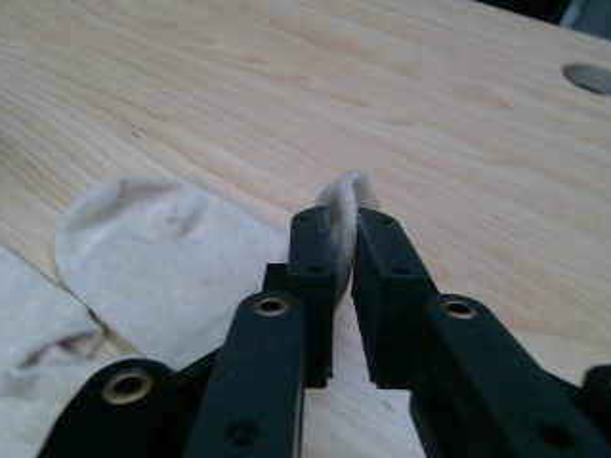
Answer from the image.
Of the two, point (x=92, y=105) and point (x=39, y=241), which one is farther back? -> point (x=92, y=105)
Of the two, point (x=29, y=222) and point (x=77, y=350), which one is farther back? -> point (x=29, y=222)
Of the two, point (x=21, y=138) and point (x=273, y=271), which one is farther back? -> point (x=21, y=138)
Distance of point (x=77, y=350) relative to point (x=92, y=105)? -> roughly 16.8 centimetres
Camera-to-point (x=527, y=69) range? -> roughly 32.3 centimetres
